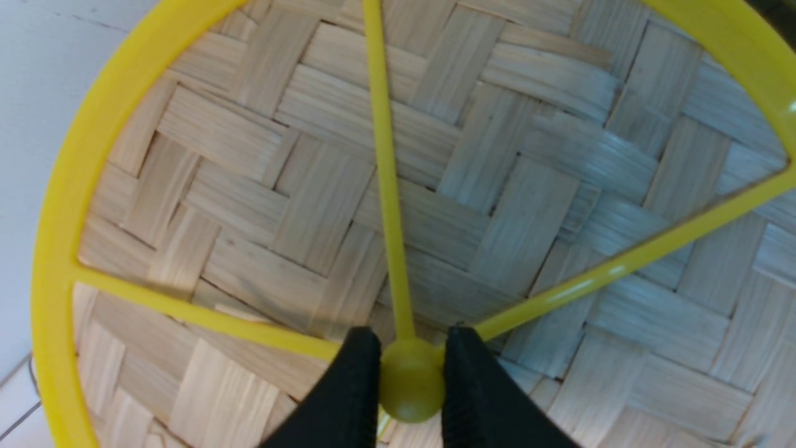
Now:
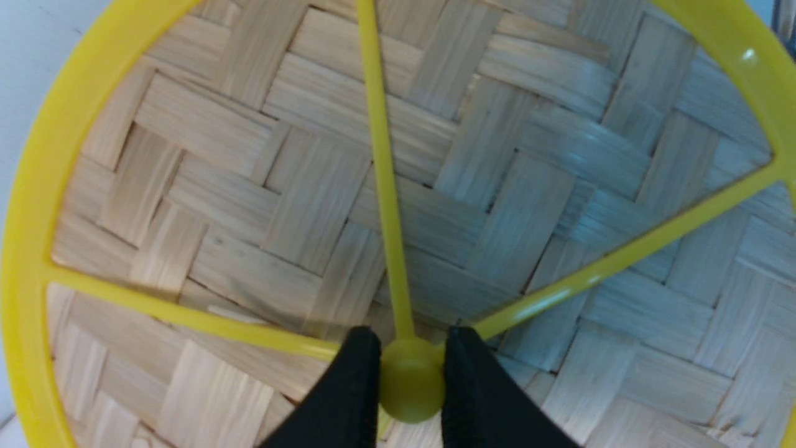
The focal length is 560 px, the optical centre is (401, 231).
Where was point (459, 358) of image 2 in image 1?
on the gripper
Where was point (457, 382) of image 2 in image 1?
on the gripper
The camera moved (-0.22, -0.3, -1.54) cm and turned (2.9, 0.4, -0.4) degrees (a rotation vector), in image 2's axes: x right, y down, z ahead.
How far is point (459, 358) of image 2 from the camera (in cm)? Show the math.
In image 1: it moves with the camera, so can't triangulate
Depth by eye ≈ 10.0 cm
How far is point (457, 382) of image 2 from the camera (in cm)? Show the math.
In image 1: it moves with the camera, so can't triangulate
Depth by eye ≈ 9.8 cm
